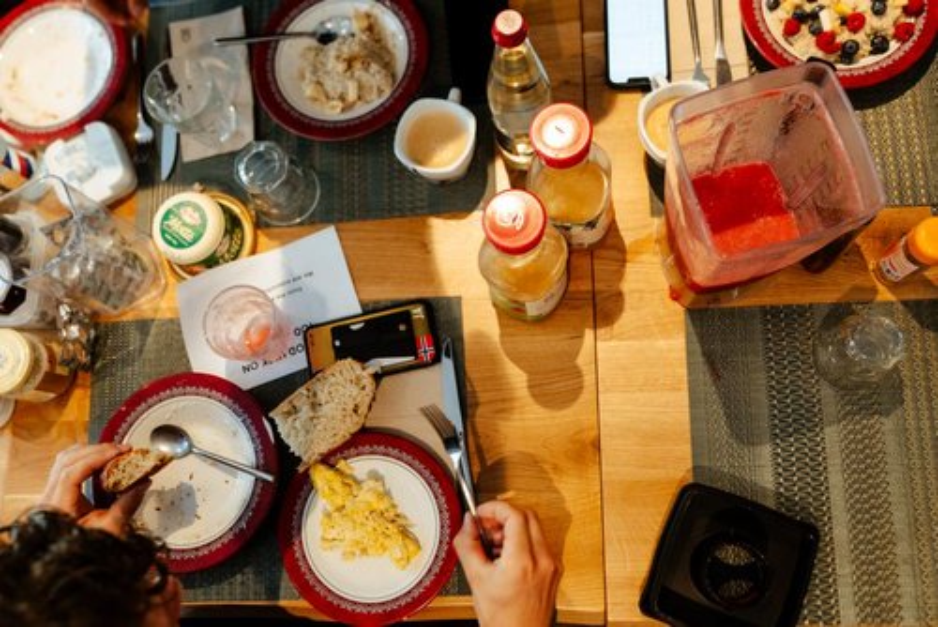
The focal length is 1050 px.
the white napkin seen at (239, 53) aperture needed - 9.5 cm.
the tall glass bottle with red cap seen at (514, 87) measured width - 6.4 cm.
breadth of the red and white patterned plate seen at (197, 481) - 20.9 cm.
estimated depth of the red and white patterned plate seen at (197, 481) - 115.7 cm.
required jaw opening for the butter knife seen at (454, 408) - 2.0 cm.
